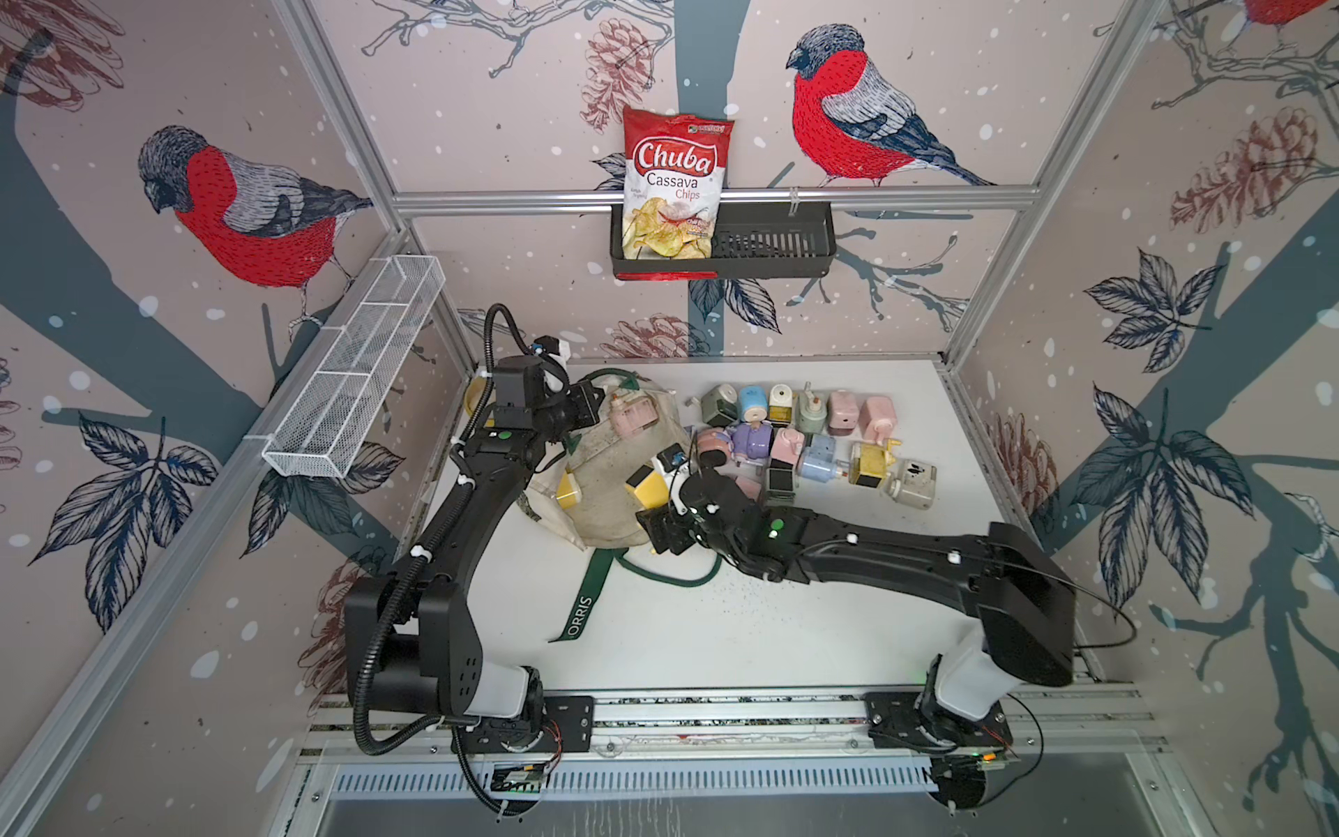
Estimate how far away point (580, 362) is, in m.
1.271
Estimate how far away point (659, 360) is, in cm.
127.2
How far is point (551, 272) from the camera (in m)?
1.092
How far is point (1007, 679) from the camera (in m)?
0.483
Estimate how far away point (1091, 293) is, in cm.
83.3
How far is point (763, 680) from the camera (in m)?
0.795
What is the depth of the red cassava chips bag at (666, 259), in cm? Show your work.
Edges: (623, 259), (710, 259)
Physical size ≈ 15.8 cm
Size in pixels = 710 − 623 = 87 px
Focal length ≈ 510 px
Distance from the camera = focal length × physical size ÷ size in pixels = 510 × 15.8 ÷ 87 = 92.6 cm
